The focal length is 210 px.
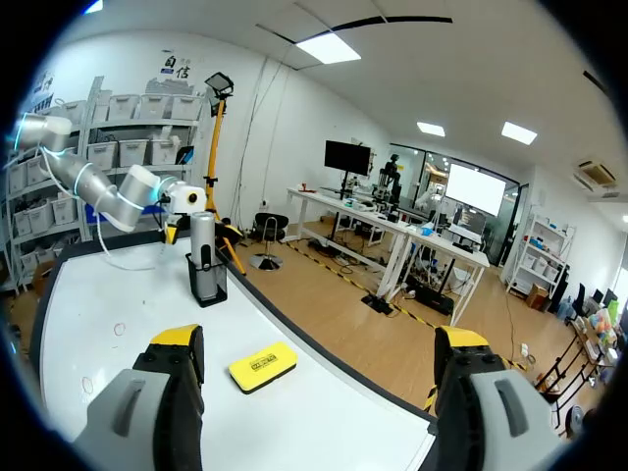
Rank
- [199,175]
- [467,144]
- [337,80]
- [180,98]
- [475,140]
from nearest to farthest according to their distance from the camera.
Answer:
[180,98] < [199,175] < [337,80] < [475,140] < [467,144]

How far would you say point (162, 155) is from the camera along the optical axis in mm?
1310

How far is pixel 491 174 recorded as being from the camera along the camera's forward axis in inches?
146.47

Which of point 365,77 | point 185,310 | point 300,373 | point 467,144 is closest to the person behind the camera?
point 300,373

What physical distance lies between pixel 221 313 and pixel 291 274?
5.673 feet

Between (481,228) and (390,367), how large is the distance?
5.091 ft

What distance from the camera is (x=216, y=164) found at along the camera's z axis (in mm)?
2267

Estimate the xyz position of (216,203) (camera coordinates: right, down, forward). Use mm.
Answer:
(-1350, -481, 2446)

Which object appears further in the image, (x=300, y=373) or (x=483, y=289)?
(x=483, y=289)

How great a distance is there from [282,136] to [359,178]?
79.90 inches

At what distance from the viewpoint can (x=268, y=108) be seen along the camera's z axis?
246.0cm

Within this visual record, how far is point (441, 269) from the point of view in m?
2.637

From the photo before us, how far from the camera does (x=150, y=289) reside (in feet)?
1.192

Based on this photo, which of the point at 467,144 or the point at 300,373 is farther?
the point at 467,144

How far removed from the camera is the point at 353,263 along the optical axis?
262.1 centimetres

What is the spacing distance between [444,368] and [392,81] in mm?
3554

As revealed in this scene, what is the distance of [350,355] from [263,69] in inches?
136.62

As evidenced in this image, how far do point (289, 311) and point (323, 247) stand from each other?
4.733 feet

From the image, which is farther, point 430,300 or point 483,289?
point 483,289

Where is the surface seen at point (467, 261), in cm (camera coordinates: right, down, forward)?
(115.8, 16.5, 131.1)

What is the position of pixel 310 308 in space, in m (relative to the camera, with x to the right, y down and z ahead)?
(-0.073, 0.564, 1.645)

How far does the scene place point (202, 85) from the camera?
155.6 centimetres

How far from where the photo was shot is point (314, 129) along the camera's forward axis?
320.5 centimetres
